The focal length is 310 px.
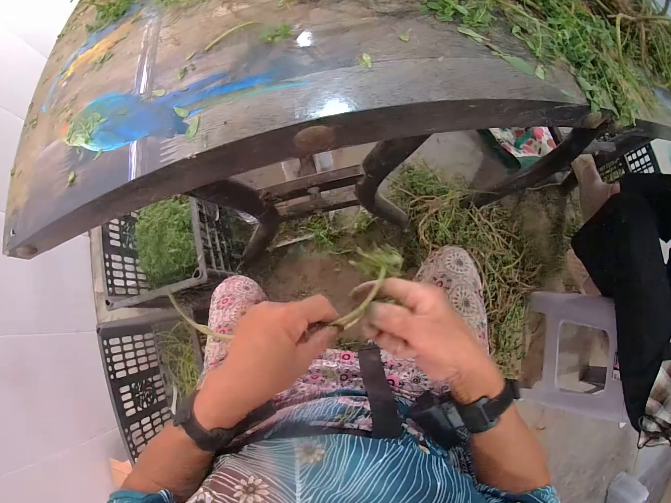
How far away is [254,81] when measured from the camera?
0.20 meters

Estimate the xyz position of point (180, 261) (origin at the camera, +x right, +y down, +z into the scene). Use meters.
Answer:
(-0.430, 0.024, 0.778)

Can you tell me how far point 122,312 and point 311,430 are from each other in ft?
3.49

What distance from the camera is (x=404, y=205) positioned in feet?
3.16

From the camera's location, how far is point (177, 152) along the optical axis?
0.621 ft

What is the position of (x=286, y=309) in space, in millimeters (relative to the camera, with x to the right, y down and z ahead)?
(-38, 45, 233)

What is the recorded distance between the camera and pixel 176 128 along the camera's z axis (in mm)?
193

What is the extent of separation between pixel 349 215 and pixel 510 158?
74.1cm

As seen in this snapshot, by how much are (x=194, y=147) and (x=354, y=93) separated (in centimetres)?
11.7

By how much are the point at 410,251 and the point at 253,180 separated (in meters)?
0.56

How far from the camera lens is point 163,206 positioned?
836 mm

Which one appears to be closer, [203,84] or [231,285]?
[203,84]

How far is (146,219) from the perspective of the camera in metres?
0.84

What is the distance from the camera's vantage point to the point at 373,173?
1.610 feet

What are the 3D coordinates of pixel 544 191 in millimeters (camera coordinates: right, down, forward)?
(781, -236, 924)

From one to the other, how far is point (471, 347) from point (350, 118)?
0.656 ft

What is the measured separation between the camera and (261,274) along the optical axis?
925 mm

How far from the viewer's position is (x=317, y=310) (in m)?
0.24

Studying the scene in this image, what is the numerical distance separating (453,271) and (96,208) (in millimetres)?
467
